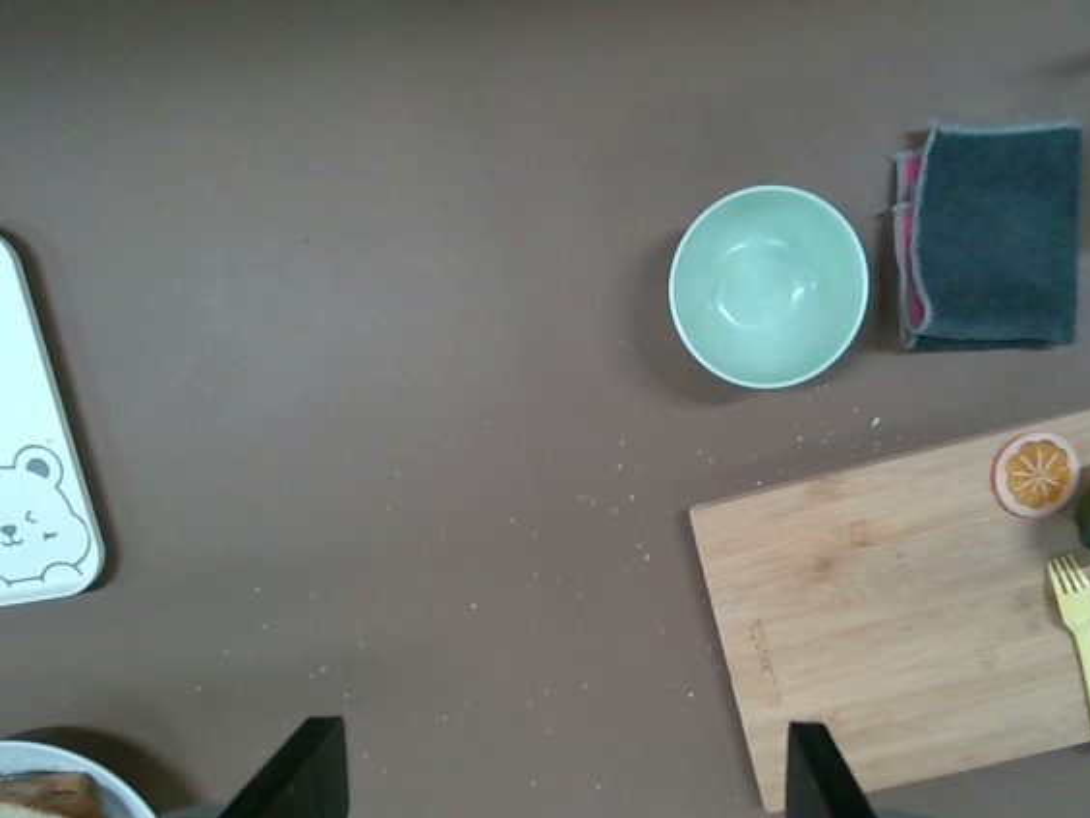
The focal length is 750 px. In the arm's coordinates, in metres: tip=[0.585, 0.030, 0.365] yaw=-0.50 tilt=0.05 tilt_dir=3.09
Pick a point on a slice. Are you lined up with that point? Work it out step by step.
Slice: at (1036, 468)
Going straight down, the gripper lands at: (625, 480)
Offset right in the image ≈ 0.277 m
Offset up in the image ≈ 0.010 m
Image right, in the arm's axes = (cos(yaw), sin(yaw)) = (cos(-0.50), sin(-0.50)) = (0.878, -0.479)
Image up, in the arm's axes = (-sin(yaw), cos(yaw)) = (0.479, 0.878)
Move = offset right × image right + offset up × image up = 0.277 × (0.878, -0.479) + 0.010 × (0.479, 0.878) = (0.248, -0.124) m
New position = tip + move = (0.585, 0.030) + (0.248, -0.124) = (0.833, -0.094) m
Distance to move = √(0.248² + (-0.124)²) = 0.277 m
Lined up (within 0.02 m)? 0.277 ≥ 0.02, so no
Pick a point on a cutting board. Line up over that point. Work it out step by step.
Cutting board: at (882, 598)
Going straight down, the gripper lands at: (625, 480)
Offset right in the image ≈ 0.179 m
Offset up in the image ≈ -0.081 m
Image right, in the arm's axes = (cos(yaw), sin(yaw)) = (cos(-0.50), sin(-0.50)) = (0.878, -0.479)
Image up, in the arm's axes = (-sin(yaw), cos(yaw)) = (0.479, 0.878)
Move = offset right × image right + offset up × image up = 0.179 × (0.878, -0.479) + (-0.081) × (0.479, 0.878) = (0.118, -0.157) m
New position = tip + move = (0.585, 0.030) + (0.118, -0.157) = (0.703, -0.127) m
Distance to move = √(0.118² + (-0.157)²) = 0.196 m
Lined up before the move (within 0.02 m)? 0.196 ≥ 0.02, so no
